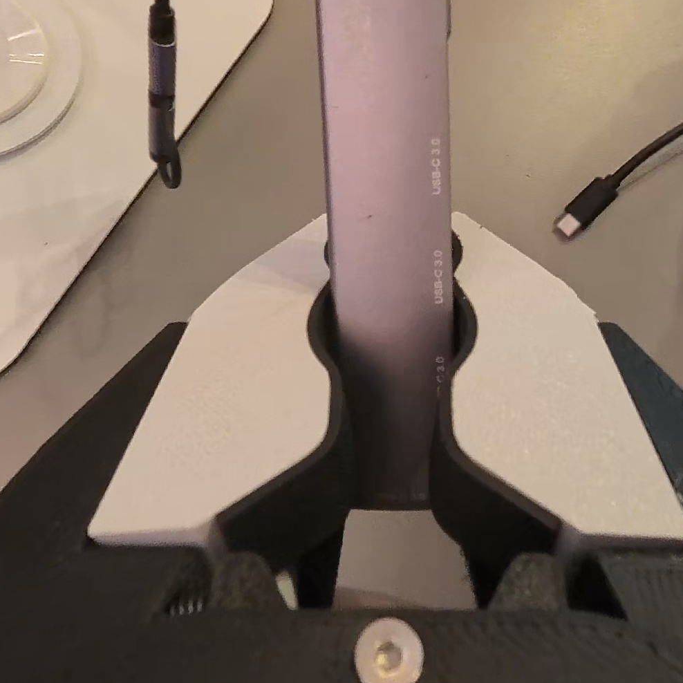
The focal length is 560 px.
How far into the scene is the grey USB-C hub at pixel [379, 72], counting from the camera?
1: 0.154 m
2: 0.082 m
2
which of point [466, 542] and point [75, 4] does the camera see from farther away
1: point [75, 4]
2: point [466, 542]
1
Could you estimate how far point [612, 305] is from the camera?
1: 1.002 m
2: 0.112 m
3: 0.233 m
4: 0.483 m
3
